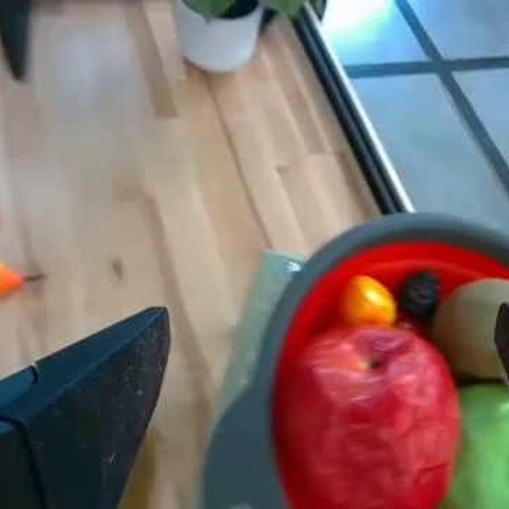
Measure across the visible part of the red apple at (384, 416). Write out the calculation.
Physical size ≈ 7.0 cm
Opposite edges: (276, 416), (458, 416)
Size in the image = 458 - 276 = 182 px
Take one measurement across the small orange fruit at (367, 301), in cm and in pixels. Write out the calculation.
Physical size ≈ 2.7 cm
Opposite edges: (340, 301), (393, 301)
Size in the image = 393 - 340 = 53 px
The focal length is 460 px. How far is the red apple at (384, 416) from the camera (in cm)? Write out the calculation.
Depth = focal length * physical size / size in the image = 460 * 7.0 / 182 = 17.7 cm
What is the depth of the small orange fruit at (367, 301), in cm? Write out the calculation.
Depth = focal length * physical size / size in the image = 460 * 2.7 / 53 = 23.4 cm
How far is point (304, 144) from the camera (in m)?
0.526
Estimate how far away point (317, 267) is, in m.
0.214
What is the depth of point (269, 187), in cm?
48.9
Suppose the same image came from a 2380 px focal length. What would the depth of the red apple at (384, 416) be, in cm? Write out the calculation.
Depth = focal length * physical size / size in the image = 2380 * 7.0 / 182 = 91.5 cm
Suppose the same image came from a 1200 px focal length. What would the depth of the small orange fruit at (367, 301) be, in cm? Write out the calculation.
Depth = focal length * physical size / size in the image = 1200 * 2.7 / 53 = 61.1 cm
